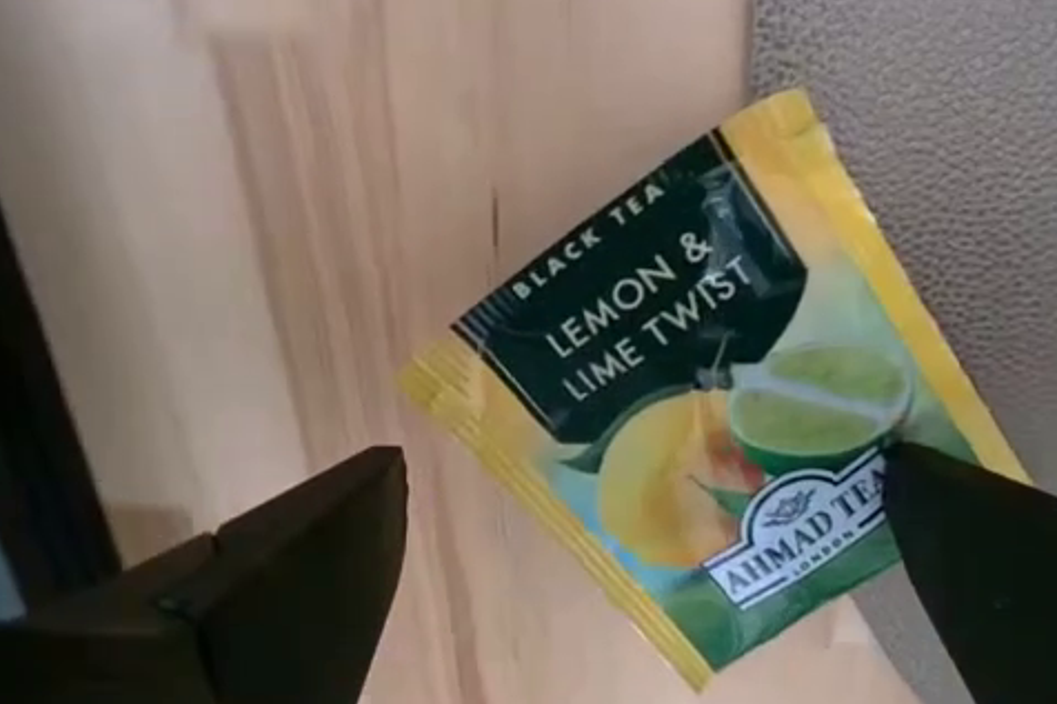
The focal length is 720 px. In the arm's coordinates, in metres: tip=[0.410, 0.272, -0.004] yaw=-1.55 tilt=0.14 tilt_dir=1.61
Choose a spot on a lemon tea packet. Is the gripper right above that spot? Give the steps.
Lemon tea packet: pixel (700, 405)
Going straight down, the gripper lands at: (656, 480)
Offset right in the picture ≈ 0.006 m
Offset up in the picture ≈ 0.014 m
Picture right, in the arm's axes = (cos(yaw), sin(yaw)) = (cos(-1.55), sin(-1.55)) = (0.021, -1.000)
Picture up, in the arm's axes = (-sin(yaw), cos(yaw)) = (1.000, 0.021)
Move = offset right × picture right + offset up × picture up = 0.006 × (0.021, -1.000) + 0.014 × (1.000, 0.021) = (0.014, -0.006) m
Goal = tip + move = (0.410, 0.272) + (0.014, -0.006) = (0.424, 0.266) m
Distance to move = √(0.014² + (-0.006)²) = 0.015 m
Lined up (within 0.02 m)? 0.015 < 0.02, so yes
